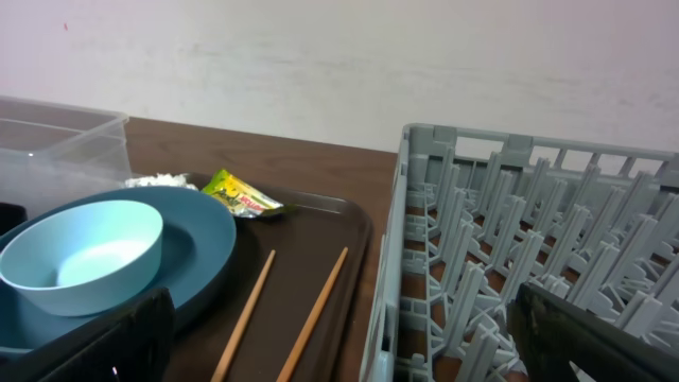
* **measured depth of the surface at 35,314 (millimeters):** 269
* **proximity winner the surface at 470,67 vs the surface at 305,116:** surface at 470,67
* **Euclidean distance the surface at 470,67 to the surface at 160,46 (millimeters):** 546
